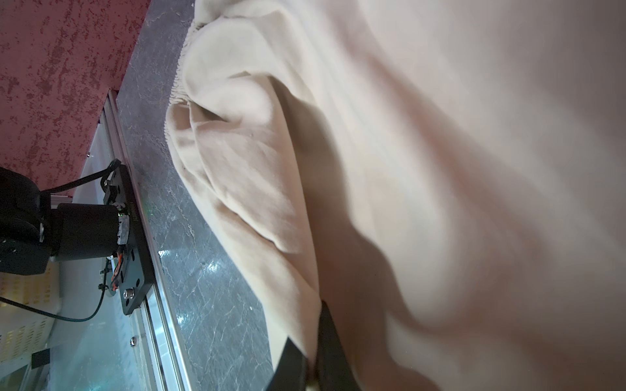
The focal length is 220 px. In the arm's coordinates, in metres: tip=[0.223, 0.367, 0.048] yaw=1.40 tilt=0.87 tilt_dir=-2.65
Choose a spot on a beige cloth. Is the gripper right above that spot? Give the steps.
Beige cloth: pixel (411, 140)
Where the gripper would land: (306, 315)
Offset right in the image: about 0.048 m
Offset up in the image: about 0.062 m
Image right, in the arm's axes = (cos(yaw), sin(yaw)) = (cos(1.40), sin(1.40)) = (0.170, 0.985)
Image up, in the arm's axes = (-sin(yaw), cos(yaw)) = (-0.985, 0.170)
Move = offset right * image right + offset up * image up = 0.048 * (0.170, 0.985) + 0.062 * (-0.985, 0.170) = (-0.053, 0.058) m
Goal = tip + move = (0.223, 0.367) + (-0.053, 0.058) = (0.170, 0.425) m
Length of the move = sqrt((-0.053)^2 + 0.058^2) = 0.079 m
Lined up (within 0.02 m)? 0.079 >= 0.02, so no
